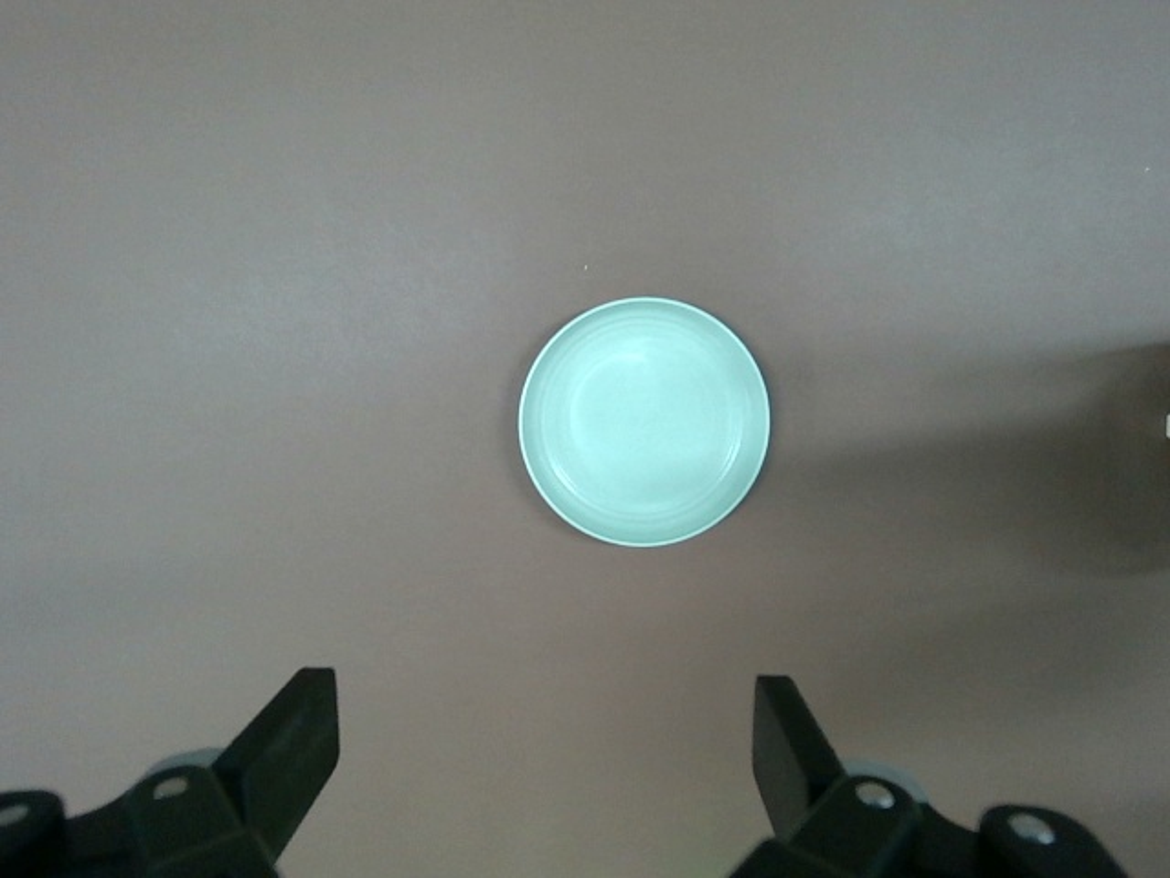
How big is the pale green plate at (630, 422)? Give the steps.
Real size ≈ 18.5 cm
Edges: (520, 422), (768, 422)
Size in the image = 768 − 520 = 248 px
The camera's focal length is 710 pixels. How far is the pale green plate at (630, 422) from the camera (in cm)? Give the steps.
Distance = focal length × real size / size in the image = 710 × 18.5 / 248 = 53.0 cm
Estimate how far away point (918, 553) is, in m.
0.552
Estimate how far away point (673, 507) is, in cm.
54.6
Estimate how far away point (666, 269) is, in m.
0.529
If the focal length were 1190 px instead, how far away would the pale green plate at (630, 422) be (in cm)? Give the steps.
Distance = focal length × real size / size in the image = 1190 × 18.5 / 248 = 88.8 cm
